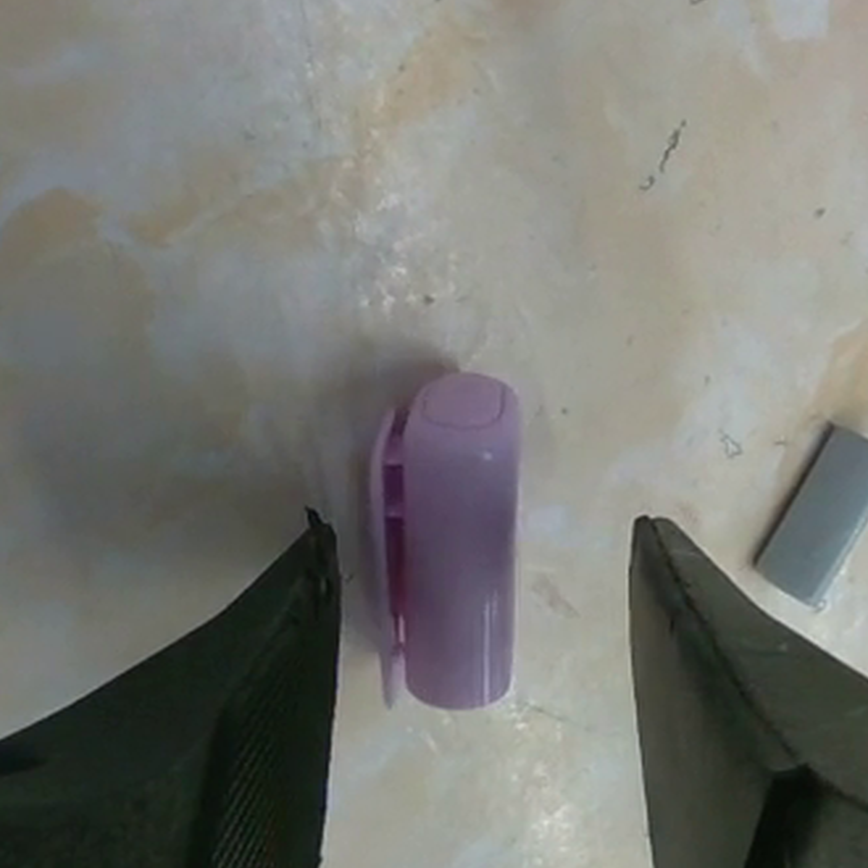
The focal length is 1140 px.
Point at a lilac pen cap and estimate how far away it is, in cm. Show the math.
Location: (448, 445)
Edge pixels: (445, 377), (445, 706)
Apparent span = 706 − 377 = 329 px
Real span ≈ 4.3 cm
Depth = focal length × real span / apparent span = 1140 × 4.3 / 329 = 14.9 cm
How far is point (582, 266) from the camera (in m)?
0.16
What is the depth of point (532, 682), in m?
0.18
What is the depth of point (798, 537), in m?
0.20
